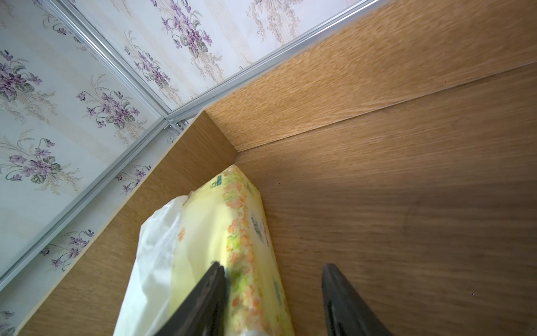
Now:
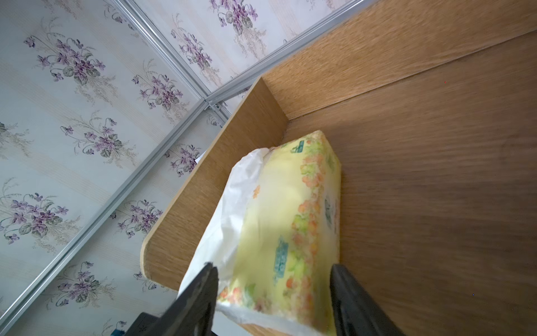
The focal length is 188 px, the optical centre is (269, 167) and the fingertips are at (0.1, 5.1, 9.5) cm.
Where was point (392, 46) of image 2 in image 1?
[323, 92]
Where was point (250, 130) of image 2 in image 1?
[186, 169]
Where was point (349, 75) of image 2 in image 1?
[288, 115]
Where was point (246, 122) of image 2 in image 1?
[182, 160]
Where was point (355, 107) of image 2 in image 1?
[294, 147]
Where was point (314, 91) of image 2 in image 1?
[258, 126]
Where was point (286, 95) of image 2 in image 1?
[232, 129]
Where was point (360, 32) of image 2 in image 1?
[293, 77]
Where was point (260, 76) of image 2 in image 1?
[203, 109]
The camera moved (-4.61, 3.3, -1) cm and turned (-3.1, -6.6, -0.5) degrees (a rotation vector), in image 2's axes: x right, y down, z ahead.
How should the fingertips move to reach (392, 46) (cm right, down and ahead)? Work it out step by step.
In image 1: (323, 92)
Lens distortion: small
Without the rotation = (323, 92) rotated by (3.1, 6.6, 0.5) degrees = (350, 77)
Disparity in x = 350 - 392 = -42 px
Pixels from centre = 350 - 269 = 81 px
Depth = (focal length * move right - pixels from centre * move ahead) / disparity = (188 * (-4.61) - 81 * (-1)) / (-42) = (-866.68 - (-81)) / (-42) = -785.68 / (-42) = 18.7 cm
Right of the camera ~ 12.2 cm
Down from the camera ~ -11.2 cm
Offset = (right, down, depth) - fingertips = (12.2, -11.2, 18.7) - (0.1, 5.1, 9.5) = (12.1, -16.3, 9.2) cm
Between the fingers? no
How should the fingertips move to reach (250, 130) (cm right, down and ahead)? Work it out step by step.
In image 1: (186, 169)
Lens distortion: small
Without the rotation = (186, 169) rotated by (3.1, 6.6, 0.5) degrees = (211, 158)
Disparity in x = 211 - 250 = -39 px
Pixels from centre = 211 - 269 = -58 px
Depth = (focal length * move right - pixels from centre * move ahead) / disparity = (188 * (-4.61) - (-58) * (-1)) / (-39) = (-866.68 - 58) / (-39) = -924.68 / (-39) = 23.7 cm
Right of the camera ~ -2.4 cm
Down from the camera ~ -4.3 cm
Offset = (right, down, depth) - fingertips = (-2.4, -4.3, 23.7) - (0.1, 5.1, 9.5) = (-2.5, -9.4, 14.2) cm
Between the fingers? no
